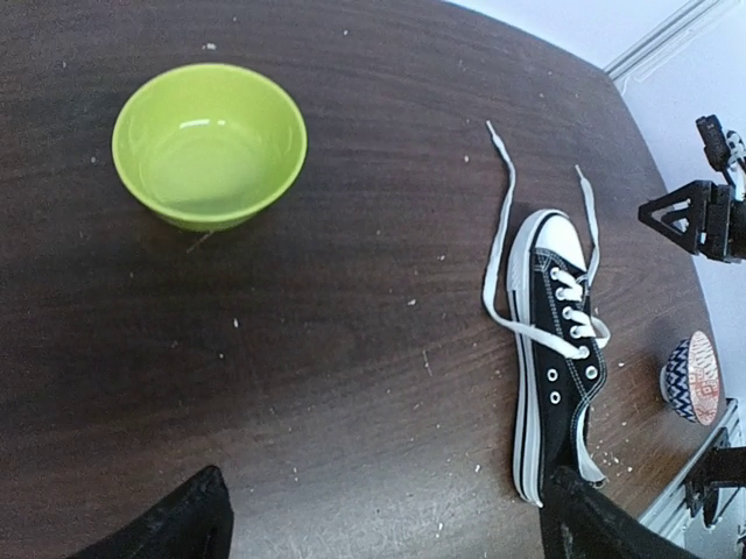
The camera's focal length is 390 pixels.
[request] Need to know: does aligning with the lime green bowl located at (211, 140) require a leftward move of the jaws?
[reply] yes
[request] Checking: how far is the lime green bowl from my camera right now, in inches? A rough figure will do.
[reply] about 9 inches
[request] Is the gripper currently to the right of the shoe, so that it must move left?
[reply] no
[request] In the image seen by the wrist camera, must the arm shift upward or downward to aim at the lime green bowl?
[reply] up
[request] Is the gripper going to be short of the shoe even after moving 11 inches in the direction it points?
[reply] no
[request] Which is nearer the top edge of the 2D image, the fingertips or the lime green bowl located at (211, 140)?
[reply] the lime green bowl located at (211, 140)
